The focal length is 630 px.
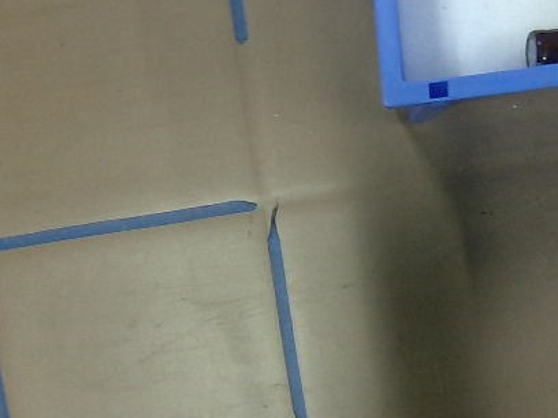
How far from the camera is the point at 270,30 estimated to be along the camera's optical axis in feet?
1.571

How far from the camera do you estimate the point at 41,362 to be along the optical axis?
1.705ft

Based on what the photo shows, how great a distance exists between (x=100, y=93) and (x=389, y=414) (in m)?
0.332

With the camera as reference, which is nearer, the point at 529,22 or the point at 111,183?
the point at 529,22

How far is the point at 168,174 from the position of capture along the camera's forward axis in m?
0.496

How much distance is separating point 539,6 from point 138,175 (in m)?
0.321

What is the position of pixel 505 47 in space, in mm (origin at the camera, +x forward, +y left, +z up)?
(445, -162, 116)

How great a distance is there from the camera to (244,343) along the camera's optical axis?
49.5 centimetres

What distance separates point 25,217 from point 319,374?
0.261 m

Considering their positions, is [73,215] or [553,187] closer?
[553,187]

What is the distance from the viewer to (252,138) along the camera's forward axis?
1.591 ft

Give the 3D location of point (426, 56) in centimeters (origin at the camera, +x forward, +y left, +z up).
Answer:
(45.4, -10.6, 11.0)

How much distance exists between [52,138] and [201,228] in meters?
0.135

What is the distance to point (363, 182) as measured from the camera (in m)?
0.474

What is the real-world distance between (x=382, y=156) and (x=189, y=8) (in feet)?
0.596

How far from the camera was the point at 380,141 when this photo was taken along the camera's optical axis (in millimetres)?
471

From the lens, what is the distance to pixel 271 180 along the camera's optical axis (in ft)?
1.590

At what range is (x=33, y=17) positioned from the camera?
1.656ft

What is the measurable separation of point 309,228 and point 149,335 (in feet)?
0.501

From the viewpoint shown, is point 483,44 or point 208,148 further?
point 208,148

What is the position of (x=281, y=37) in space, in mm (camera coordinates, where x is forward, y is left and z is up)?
(478, -2, 128)
